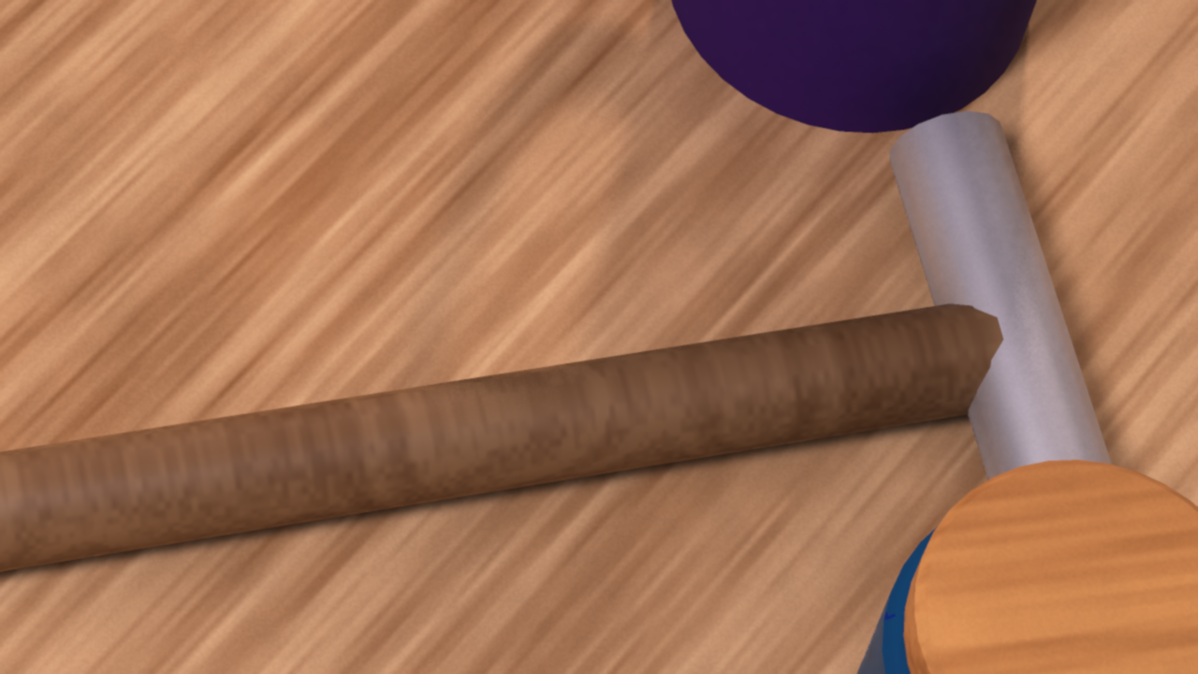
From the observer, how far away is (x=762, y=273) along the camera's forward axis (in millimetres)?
860

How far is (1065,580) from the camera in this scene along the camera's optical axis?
69.8 centimetres

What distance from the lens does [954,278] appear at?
84.0 cm

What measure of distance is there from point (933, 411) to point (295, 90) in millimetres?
166

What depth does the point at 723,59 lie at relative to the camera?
878 mm

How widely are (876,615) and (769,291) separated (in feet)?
0.271

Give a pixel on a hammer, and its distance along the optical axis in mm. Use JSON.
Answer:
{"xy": [620, 402], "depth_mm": 812}

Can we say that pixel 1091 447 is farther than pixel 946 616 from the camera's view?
Yes

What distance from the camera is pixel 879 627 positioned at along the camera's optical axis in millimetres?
719

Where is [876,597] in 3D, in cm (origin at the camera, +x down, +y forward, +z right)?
(5.7, 82.4, 6.1)

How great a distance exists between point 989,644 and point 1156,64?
249 millimetres

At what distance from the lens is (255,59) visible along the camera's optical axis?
873 millimetres

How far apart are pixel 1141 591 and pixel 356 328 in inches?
8.52

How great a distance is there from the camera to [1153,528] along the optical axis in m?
0.706

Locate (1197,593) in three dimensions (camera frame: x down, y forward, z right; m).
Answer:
(0.048, 0.700, 0.111)

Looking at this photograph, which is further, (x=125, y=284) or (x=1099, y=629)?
(x=125, y=284)

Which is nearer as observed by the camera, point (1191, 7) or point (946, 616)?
point (946, 616)

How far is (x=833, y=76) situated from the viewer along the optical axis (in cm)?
86.1
